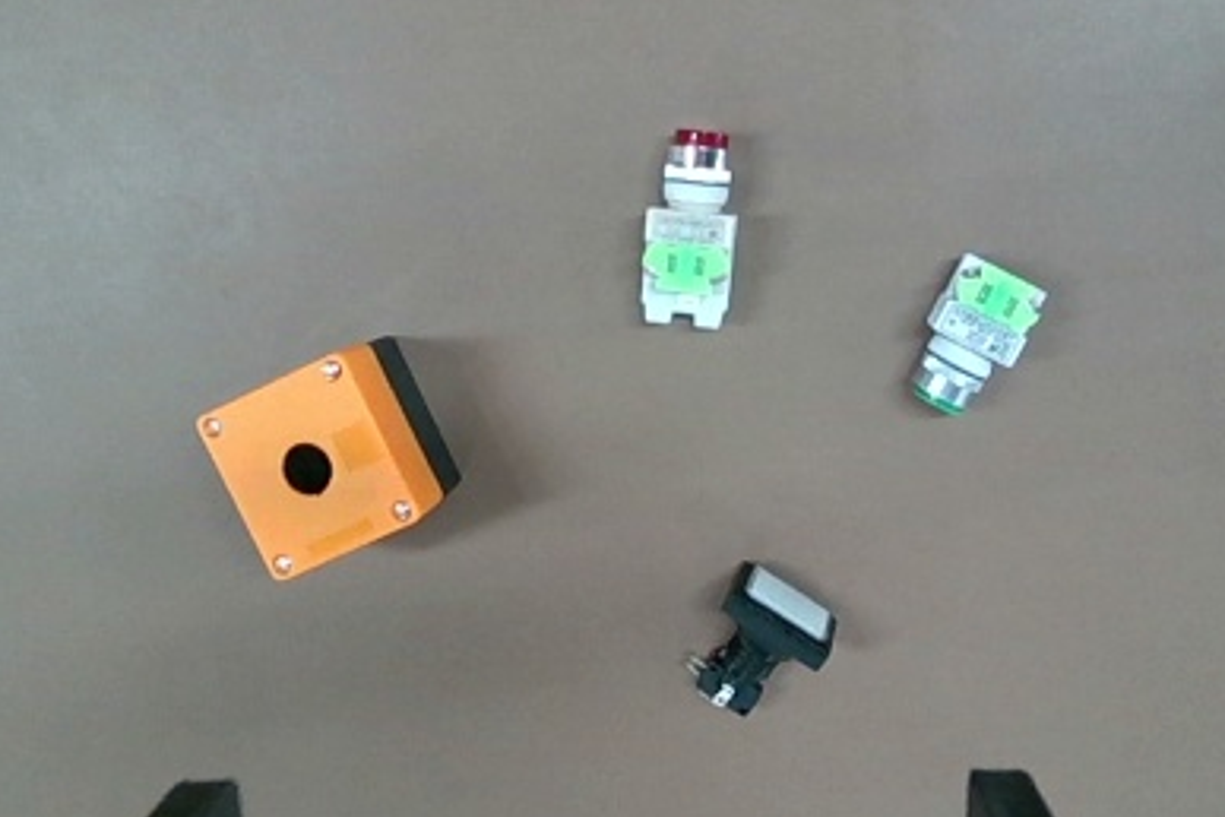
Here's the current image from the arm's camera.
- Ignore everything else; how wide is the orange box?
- 88 millimetres
